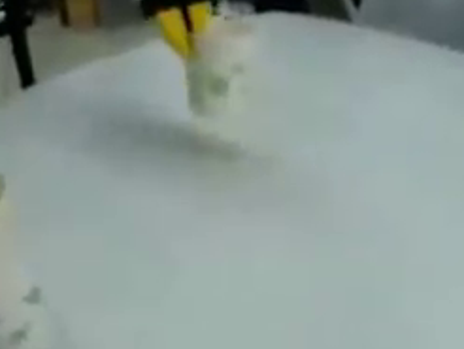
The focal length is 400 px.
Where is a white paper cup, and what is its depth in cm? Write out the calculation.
Location: (217, 70)
Opposite edges: (185, 68), (249, 68)
Size in the image = 249 - 185 = 64 px
Physical size ~ 5.4 cm
Depth = focal length * physical size / size in the image = 400 * 5.4 / 64 = 33.8 cm
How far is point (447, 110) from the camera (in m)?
0.525
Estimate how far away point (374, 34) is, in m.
0.947
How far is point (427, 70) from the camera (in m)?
0.691
